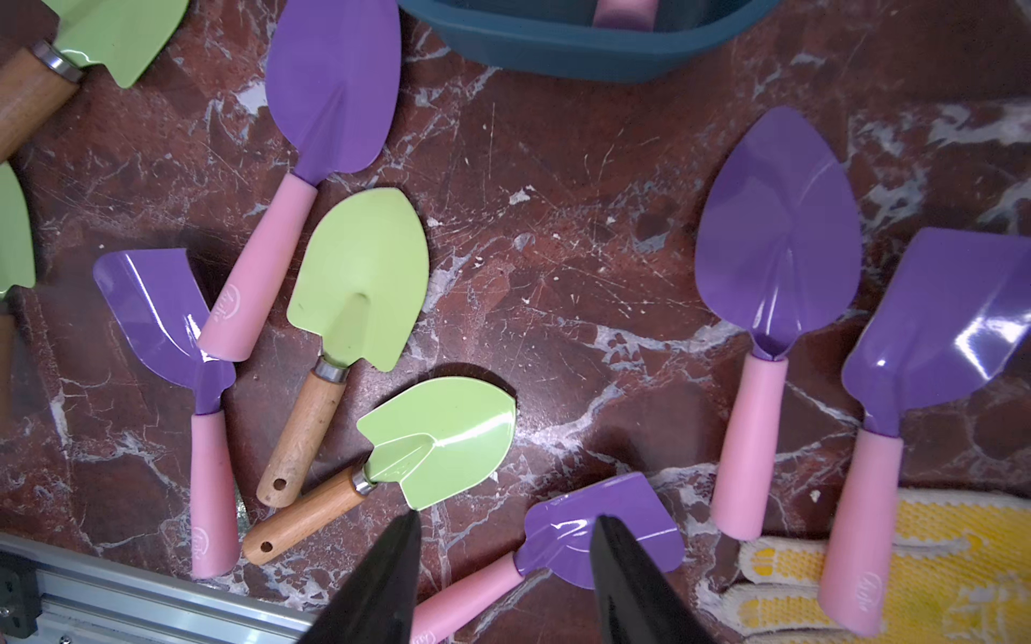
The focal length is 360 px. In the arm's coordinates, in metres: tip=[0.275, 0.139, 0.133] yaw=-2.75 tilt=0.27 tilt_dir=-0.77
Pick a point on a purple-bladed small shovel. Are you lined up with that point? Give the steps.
Purple-bladed small shovel: at (907, 341)
Going straight down, the gripper lands at: (530, 365)
Error right in the picture ~ 0.192 m
Error up in the picture ~ 0.025 m
Picture right, in the arm's axes = (cos(yaw), sin(yaw)) = (cos(-2.75), sin(-2.75)) = (-0.924, -0.382)
Picture up, in the arm's axes = (-sin(yaw), cos(yaw)) = (0.382, -0.924)
Move = error right * picture right + error up * picture up = 0.192 * (-0.924, -0.382) + 0.025 * (0.382, -0.924) = (-0.168, -0.096) m
New position = tip + move = (0.275, 0.139) + (-0.168, -0.096) = (0.107, 0.043) m
Distance to move = sqrt((-0.168)**2 + (-0.096)**2) = 0.193 m
Lined up (within 0.02 m)? 0.193 >= 0.02, so no
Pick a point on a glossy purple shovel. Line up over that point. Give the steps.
Glossy purple shovel: at (778, 251)
Going straight down, the gripper lands at: (530, 365)
Error right in the picture ~ 0.118 m
Error up in the picture ~ 0.065 m
Picture right, in the arm's axes = (cos(yaw), sin(yaw)) = (cos(-2.75), sin(-2.75)) = (-0.924, -0.382)
Picture up, in the arm's axes = (-sin(yaw), cos(yaw)) = (0.382, -0.924)
Move = error right * picture right + error up * picture up = 0.118 * (-0.924, -0.382) + 0.065 * (0.382, -0.924) = (-0.084, -0.105) m
New position = tip + move = (0.275, 0.139) + (-0.084, -0.105) = (0.191, 0.034) m
Distance to move = sqrt((-0.084)**2 + (-0.105)**2) = 0.134 m
Lined up to begin with (within 0.02 m)? 0.134 >= 0.02, so no
